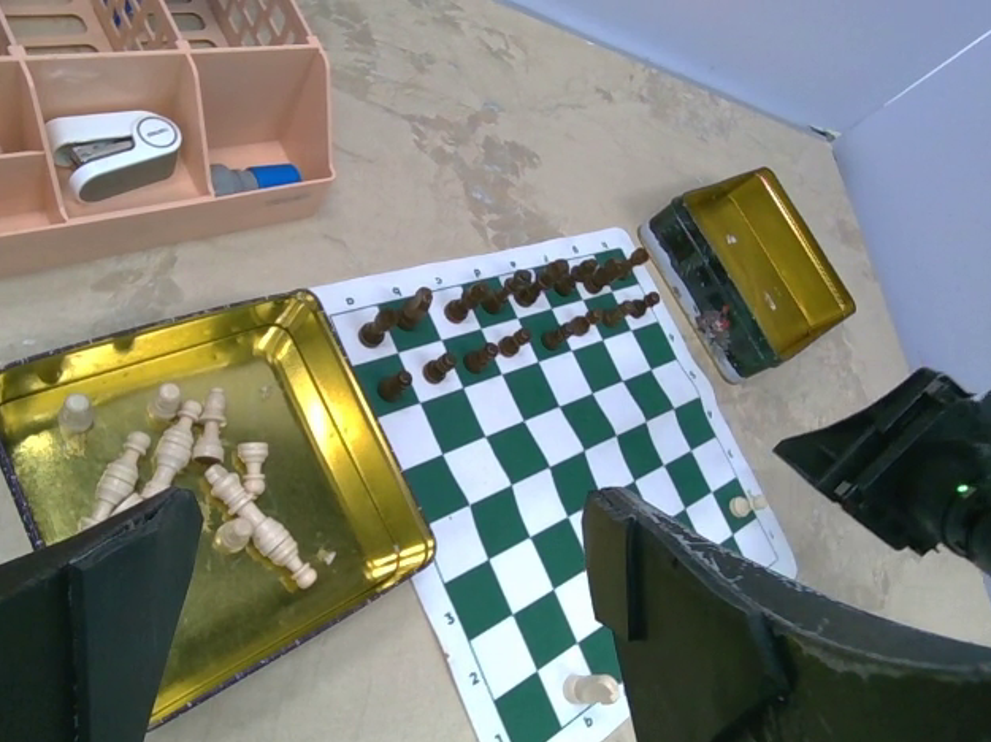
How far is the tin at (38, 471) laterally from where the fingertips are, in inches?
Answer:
7.3 in to the left
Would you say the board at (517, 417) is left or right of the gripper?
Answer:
right
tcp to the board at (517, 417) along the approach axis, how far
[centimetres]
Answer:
22.9 cm
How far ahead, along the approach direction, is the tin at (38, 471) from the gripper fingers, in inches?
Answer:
4.4 in
